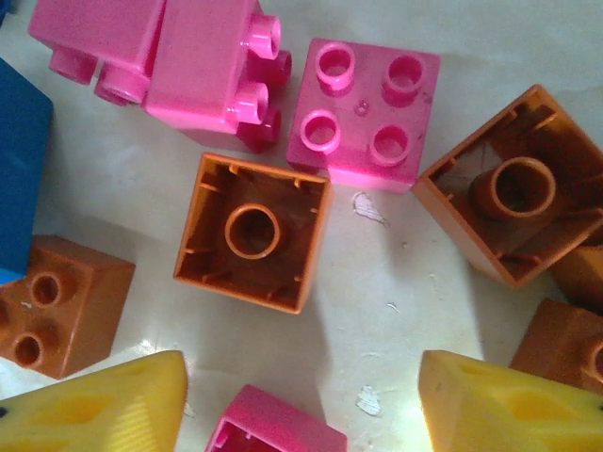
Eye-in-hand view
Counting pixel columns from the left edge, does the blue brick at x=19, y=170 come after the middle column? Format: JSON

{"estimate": "no"}

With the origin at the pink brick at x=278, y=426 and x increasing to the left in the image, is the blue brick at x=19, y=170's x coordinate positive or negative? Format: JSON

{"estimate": "positive"}

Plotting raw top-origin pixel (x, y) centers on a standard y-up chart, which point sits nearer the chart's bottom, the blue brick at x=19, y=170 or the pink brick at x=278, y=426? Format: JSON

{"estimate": "the blue brick"}

